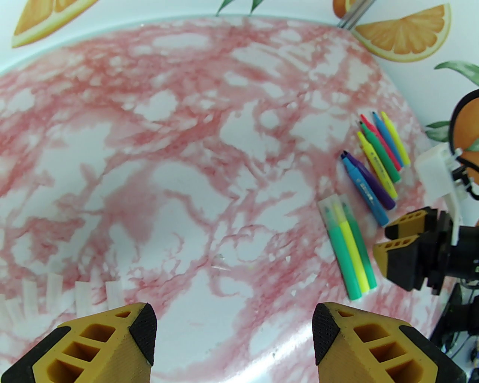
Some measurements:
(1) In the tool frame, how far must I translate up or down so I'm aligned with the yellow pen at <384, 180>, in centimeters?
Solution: Move the gripper 5.2 cm down.
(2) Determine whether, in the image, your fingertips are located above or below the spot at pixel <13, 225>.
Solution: In the image, the fingertips are below the spot at pixel <13, 225>.
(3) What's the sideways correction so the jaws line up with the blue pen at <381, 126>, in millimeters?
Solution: I'd say 285 mm right.
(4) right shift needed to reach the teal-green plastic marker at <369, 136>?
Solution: Yes.
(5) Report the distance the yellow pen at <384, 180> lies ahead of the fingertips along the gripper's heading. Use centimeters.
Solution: 23.4 cm from the fingertips.
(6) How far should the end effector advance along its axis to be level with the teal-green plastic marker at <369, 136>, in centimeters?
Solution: The teal-green plastic marker at <369, 136>: 29.0 cm.
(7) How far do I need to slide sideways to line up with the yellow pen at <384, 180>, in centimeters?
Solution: It's 24.6 cm right.
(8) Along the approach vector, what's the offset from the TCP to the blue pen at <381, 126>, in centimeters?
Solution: Roughly 32.1 cm ahead of the tips.
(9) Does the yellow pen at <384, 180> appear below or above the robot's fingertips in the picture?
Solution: In the picture, the yellow pen at <384, 180> is above the robot's fingertips.
